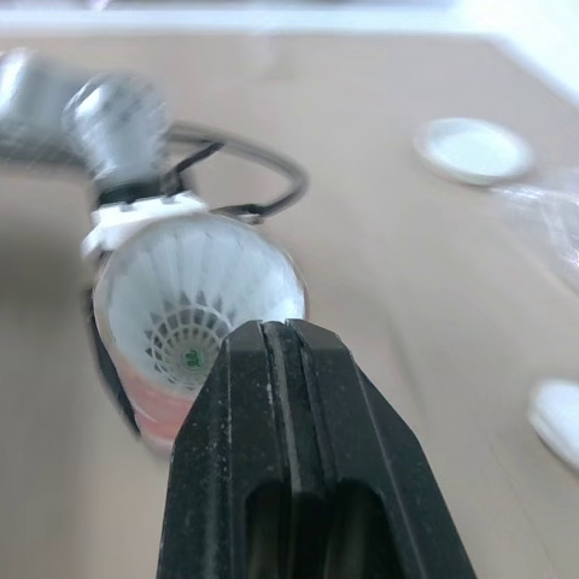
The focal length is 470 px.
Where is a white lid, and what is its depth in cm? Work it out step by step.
Position in the image: (473, 151)
Edges: (418, 134), (528, 168)
Span in pixels = sqrt((528 - 418)**2 + (168 - 134)**2) = 115 px
Real span ~ 11.4 cm
Distance from the camera = focal length * real span / span in pixels = 470 * 11.4 / 115 = 46.6 cm
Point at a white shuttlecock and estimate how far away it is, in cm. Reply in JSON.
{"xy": [573, 415], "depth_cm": 29.4}
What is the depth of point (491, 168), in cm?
46.4
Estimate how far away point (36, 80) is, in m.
0.273
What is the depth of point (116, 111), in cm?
26.4
